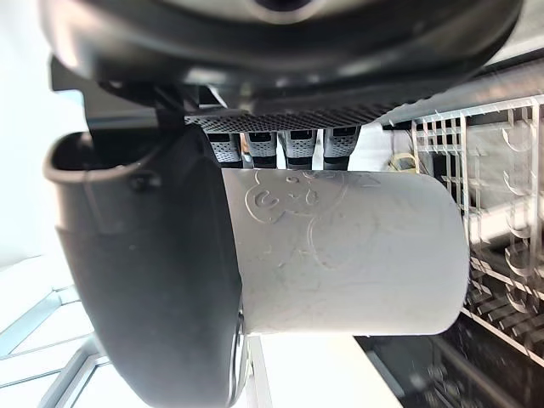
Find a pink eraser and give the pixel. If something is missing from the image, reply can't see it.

can't see it

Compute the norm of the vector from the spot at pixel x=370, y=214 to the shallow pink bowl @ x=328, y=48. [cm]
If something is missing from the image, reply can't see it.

can't see it

